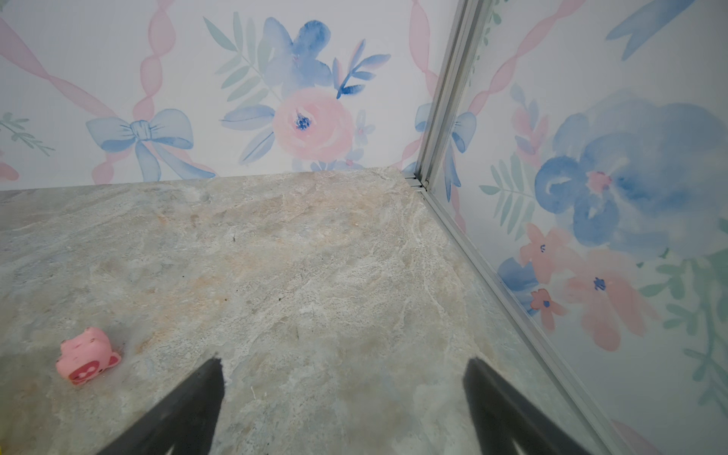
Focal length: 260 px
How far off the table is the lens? about 25.7 centimetres
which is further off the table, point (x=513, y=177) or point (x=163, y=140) point (x=513, y=177)
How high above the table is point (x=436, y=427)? about 0.0 centimetres
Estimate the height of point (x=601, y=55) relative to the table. about 22.6 centimetres
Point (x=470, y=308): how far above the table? about 0.0 centimetres
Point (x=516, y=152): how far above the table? about 11.3 centimetres
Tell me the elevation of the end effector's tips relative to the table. about 15.6 centimetres
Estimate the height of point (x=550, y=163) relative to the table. about 12.4 centimetres
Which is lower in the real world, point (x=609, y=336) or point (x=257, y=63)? point (x=609, y=336)
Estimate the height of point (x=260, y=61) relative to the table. about 16.7 centimetres
